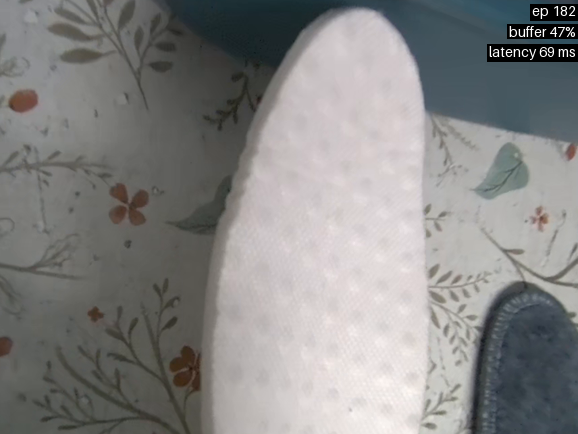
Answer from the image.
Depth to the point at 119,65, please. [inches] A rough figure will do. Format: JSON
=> {"result_in": 5}
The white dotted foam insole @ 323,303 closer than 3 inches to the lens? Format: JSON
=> {"result": false}
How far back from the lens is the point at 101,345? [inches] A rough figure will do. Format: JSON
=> {"result_in": 5}
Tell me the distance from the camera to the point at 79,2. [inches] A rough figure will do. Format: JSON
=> {"result_in": 5}
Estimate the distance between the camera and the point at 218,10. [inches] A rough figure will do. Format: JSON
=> {"result_in": 5}
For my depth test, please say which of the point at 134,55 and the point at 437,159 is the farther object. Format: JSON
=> {"result": "point at 437,159"}
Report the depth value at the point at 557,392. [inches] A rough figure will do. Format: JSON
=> {"result_in": 8}
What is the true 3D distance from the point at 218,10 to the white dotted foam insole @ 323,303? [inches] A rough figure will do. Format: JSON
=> {"result_in": 3}
